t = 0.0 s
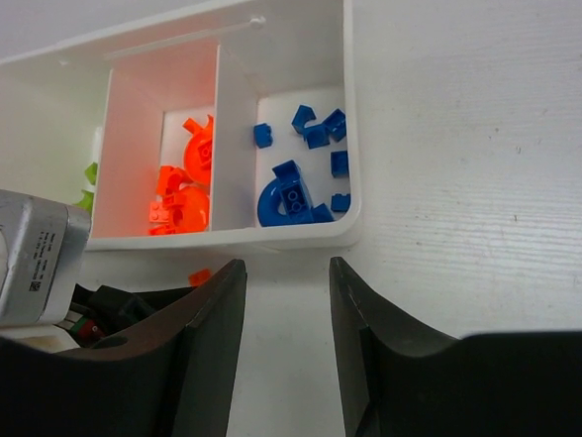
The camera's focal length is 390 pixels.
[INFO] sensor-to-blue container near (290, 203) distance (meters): 0.264
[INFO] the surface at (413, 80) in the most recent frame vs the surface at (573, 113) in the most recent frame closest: surface at (573, 113) in the most recent frame
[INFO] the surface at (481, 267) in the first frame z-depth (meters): 0.235
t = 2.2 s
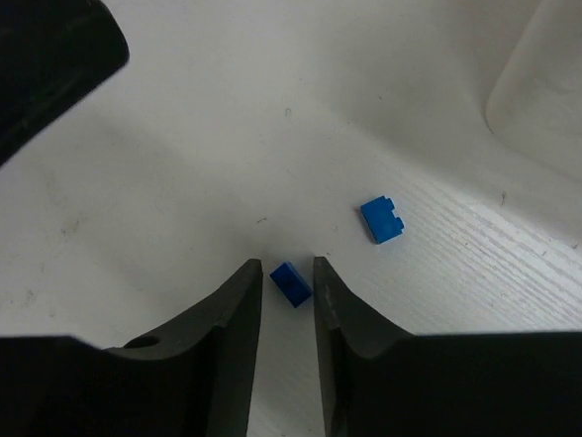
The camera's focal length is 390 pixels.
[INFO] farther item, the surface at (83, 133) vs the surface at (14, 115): surface at (83, 133)
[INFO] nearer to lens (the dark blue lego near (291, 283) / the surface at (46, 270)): dark blue lego near (291, 283)
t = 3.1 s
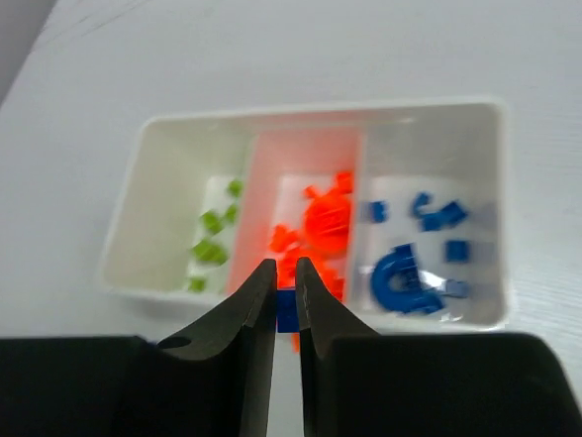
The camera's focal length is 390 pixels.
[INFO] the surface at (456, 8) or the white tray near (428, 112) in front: white tray near (428, 112)
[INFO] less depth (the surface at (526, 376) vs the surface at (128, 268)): surface at (526, 376)
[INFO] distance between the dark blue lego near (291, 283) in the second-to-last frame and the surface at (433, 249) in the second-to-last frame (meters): 0.055
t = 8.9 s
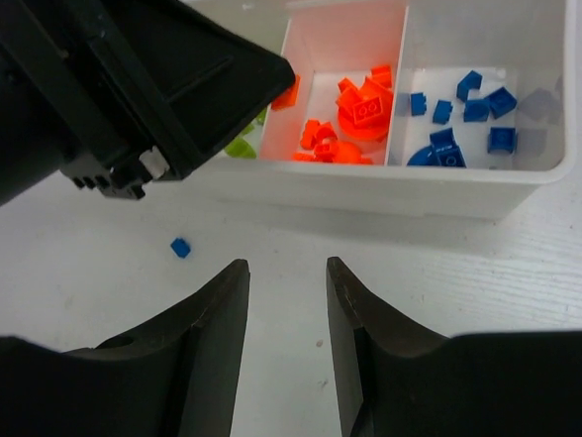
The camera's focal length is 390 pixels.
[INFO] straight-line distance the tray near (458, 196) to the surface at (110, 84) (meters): 0.179
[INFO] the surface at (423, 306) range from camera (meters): 0.263
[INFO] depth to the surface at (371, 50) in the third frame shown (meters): 0.382
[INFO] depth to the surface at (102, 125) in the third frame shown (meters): 0.474
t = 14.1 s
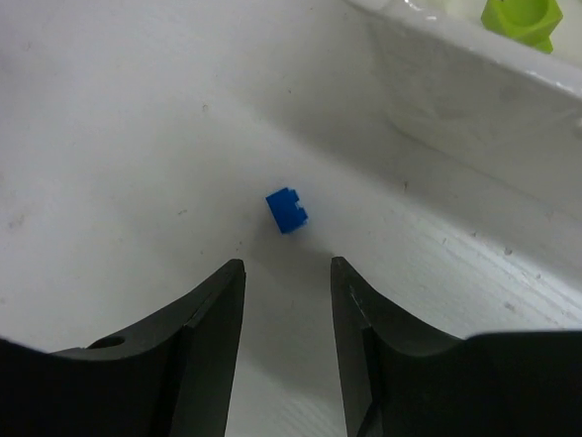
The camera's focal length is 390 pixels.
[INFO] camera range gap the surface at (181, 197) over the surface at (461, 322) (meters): 0.026
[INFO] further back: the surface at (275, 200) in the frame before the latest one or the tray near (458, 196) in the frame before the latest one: surface at (275, 200) in the frame before the latest one
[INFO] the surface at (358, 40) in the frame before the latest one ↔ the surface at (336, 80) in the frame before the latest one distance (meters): 0.044
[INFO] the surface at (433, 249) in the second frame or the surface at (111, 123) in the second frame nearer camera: surface at (433, 249) in the second frame
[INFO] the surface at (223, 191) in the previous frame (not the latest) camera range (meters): 0.310
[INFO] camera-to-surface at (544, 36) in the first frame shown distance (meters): 0.252
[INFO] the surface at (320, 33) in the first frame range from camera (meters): 0.237
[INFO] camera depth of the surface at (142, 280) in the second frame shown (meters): 0.164
